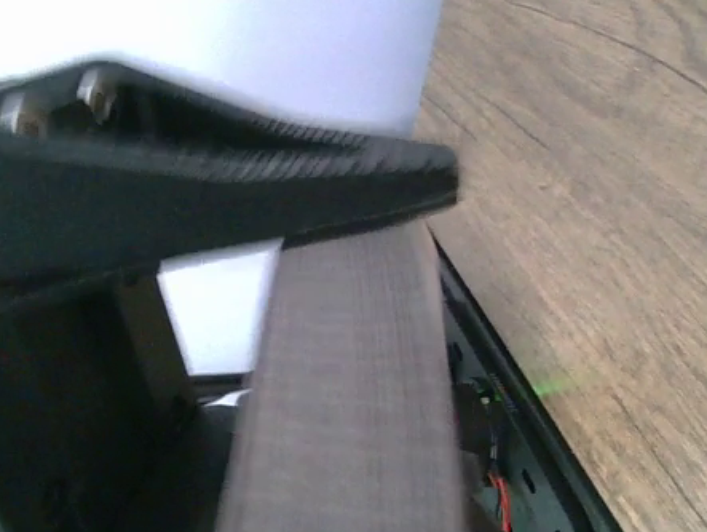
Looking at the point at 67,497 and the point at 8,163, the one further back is the point at 67,497.
